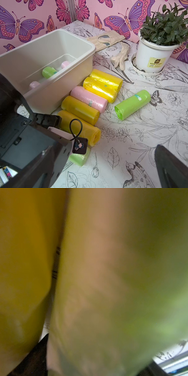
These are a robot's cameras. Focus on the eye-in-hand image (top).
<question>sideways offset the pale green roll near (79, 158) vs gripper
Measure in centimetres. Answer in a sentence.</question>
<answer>To line the gripper up with the pale green roll near (79, 158), it needs to move 6.6 cm to the left.</answer>
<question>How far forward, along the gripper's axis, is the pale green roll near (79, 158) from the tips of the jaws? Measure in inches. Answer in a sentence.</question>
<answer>Looking down the gripper's axis, the fingertips are behind the pale green roll near (79, 158) by 4.4 in.</answer>
